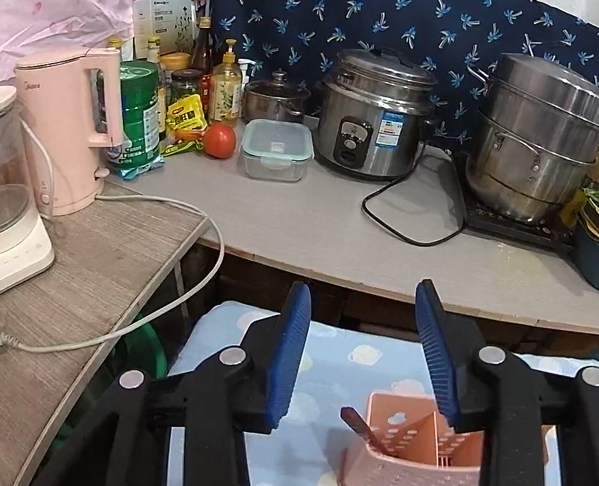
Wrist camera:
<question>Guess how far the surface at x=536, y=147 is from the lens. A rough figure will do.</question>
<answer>20 in</answer>
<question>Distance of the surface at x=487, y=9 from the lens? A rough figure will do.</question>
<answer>26 in</answer>
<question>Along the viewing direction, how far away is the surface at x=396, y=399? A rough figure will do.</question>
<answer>10 in</answer>
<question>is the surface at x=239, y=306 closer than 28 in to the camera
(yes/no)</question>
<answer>yes</answer>
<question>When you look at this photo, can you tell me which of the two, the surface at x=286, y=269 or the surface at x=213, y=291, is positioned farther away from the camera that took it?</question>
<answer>the surface at x=213, y=291</answer>
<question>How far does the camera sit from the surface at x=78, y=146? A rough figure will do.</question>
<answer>18 in</answer>
